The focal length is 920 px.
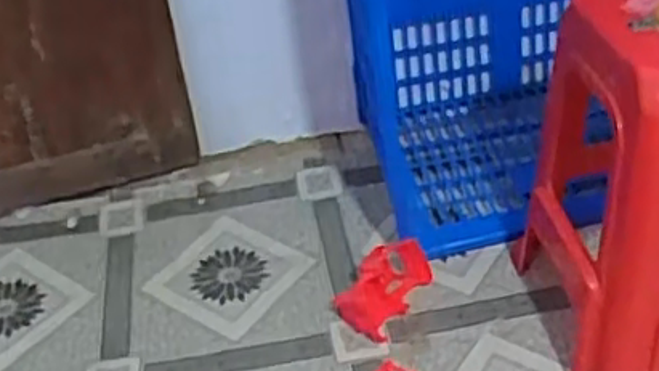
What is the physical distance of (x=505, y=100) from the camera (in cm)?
189.7

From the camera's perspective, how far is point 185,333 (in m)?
1.443

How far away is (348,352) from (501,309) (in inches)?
9.73

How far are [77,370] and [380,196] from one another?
611 millimetres

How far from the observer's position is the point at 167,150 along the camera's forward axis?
1.754m

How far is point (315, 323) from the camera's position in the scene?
141.7 centimetres

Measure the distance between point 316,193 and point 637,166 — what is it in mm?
743

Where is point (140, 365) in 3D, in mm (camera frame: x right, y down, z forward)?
(-283, 269, 1391)

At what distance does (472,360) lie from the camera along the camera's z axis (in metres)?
1.314

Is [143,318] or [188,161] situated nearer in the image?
[143,318]

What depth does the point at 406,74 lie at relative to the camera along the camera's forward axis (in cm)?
182.5

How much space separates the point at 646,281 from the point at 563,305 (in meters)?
0.253

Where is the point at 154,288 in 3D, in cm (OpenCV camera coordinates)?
(-28.9, 17.0, 153.7)

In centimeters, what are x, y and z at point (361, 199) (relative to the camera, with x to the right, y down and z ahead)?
(5.9, 2.6, 168.3)

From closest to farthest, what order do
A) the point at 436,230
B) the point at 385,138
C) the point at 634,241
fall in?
the point at 634,241, the point at 436,230, the point at 385,138

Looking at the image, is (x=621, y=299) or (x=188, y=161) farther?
(x=188, y=161)

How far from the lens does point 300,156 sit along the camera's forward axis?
177.5 cm

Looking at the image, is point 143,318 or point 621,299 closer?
point 621,299

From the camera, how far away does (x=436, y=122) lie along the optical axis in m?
1.829

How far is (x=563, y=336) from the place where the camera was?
4.351ft

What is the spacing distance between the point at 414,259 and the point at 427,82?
511mm

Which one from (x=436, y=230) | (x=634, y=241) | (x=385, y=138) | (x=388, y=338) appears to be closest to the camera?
(x=634, y=241)

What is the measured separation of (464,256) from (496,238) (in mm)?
71
